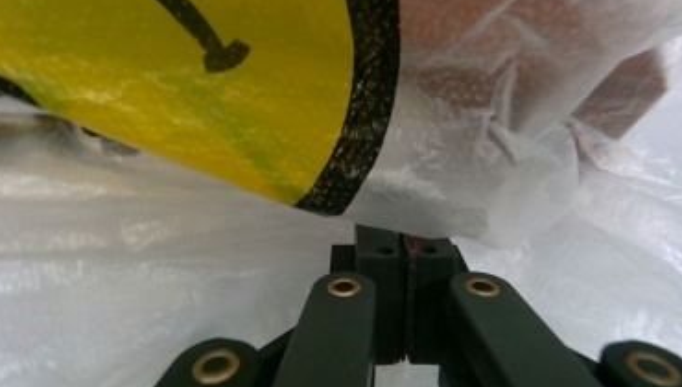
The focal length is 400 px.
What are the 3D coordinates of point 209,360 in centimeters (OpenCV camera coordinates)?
(-2.0, 2.5, 6.0)

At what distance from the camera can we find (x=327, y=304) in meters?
0.07

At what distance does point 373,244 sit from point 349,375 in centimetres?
4.1

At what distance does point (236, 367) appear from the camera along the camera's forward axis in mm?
59

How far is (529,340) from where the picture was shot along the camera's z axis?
6.1cm

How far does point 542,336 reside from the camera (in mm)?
61

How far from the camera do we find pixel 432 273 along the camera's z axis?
0.282 feet

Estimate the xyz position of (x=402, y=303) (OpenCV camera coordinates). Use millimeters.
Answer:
(14, 24, 88)

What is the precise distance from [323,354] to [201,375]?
0.02m

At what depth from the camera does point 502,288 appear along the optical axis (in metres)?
0.08

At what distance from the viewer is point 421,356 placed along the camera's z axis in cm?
8.7

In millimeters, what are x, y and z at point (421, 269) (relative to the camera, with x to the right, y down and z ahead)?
(17, 17, 86)

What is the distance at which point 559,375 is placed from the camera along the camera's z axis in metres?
0.05

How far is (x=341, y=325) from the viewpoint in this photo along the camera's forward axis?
0.07m
